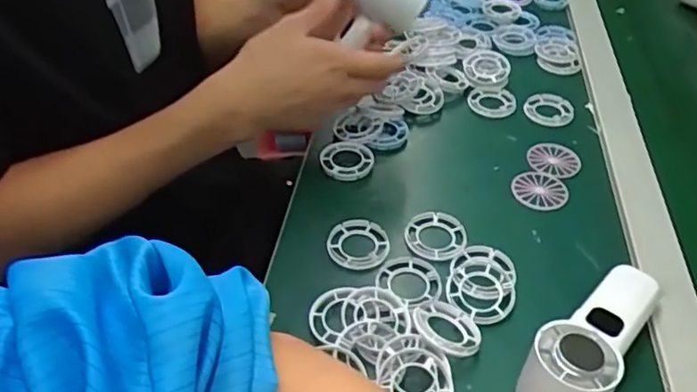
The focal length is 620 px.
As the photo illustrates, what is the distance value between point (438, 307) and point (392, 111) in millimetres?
251

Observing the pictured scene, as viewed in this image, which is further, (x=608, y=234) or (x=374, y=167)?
(x=374, y=167)

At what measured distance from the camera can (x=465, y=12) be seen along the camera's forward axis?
2.755 feet

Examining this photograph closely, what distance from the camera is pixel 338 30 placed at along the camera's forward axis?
1.847 ft

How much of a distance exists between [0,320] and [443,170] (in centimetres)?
44.8

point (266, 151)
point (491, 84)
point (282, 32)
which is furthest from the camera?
point (266, 151)

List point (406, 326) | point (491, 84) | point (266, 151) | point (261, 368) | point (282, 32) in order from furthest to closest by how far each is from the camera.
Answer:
point (266, 151), point (491, 84), point (282, 32), point (406, 326), point (261, 368)

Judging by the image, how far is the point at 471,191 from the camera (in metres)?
0.591

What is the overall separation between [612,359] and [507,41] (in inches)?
19.62

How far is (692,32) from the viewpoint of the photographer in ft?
2.830

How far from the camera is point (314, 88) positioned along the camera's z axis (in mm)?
529

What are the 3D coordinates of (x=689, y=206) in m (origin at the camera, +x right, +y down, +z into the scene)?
(0.343, 0.010, 0.619)

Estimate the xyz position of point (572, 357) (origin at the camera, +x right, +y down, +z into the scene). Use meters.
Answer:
(0.141, 0.102, 0.388)

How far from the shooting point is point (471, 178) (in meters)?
0.599

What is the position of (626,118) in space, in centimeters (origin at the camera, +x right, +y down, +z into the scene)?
(31.4, -8.8, 69.8)

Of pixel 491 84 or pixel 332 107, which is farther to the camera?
pixel 491 84

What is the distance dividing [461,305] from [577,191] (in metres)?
0.187

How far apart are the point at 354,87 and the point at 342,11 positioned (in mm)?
70

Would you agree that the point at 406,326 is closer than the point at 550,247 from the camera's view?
Yes

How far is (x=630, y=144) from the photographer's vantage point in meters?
0.670

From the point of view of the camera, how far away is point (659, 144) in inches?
26.66

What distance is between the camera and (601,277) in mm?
480

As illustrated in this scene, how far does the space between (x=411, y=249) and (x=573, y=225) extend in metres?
0.151
